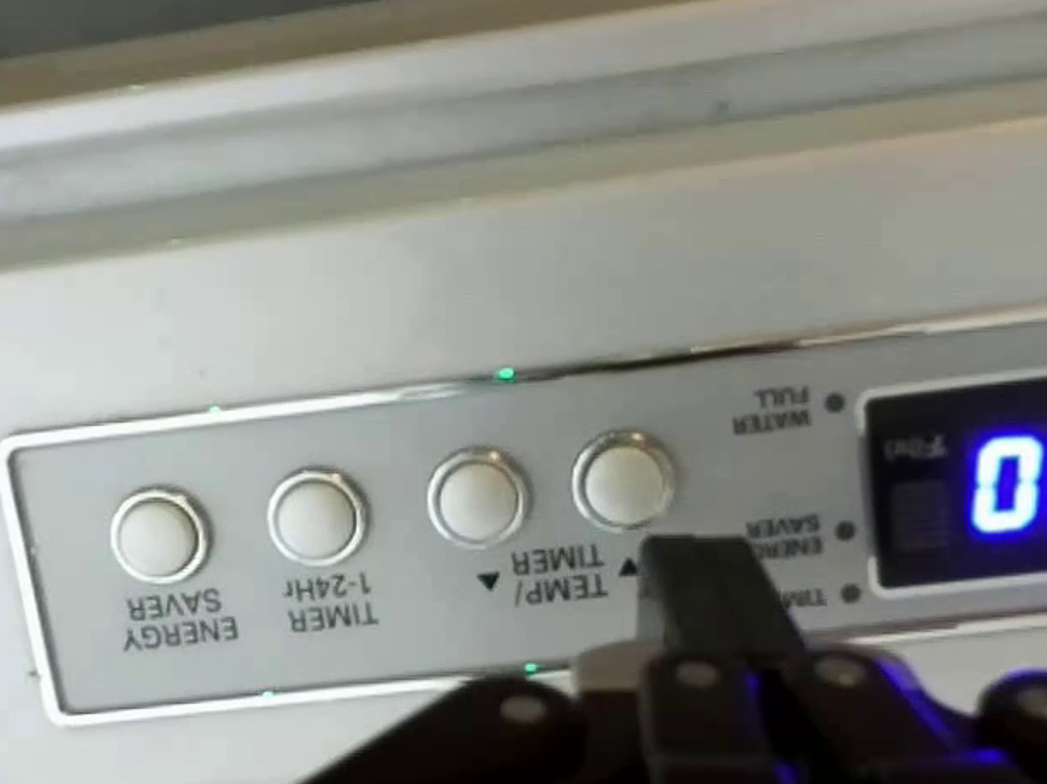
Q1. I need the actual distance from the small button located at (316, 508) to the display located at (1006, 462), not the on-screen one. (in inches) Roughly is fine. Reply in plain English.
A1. It comes to 4 inches.

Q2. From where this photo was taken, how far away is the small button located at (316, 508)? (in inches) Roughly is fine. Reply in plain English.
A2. Around 8 inches.

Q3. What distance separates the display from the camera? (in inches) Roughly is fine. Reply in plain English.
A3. Close to 7 inches.

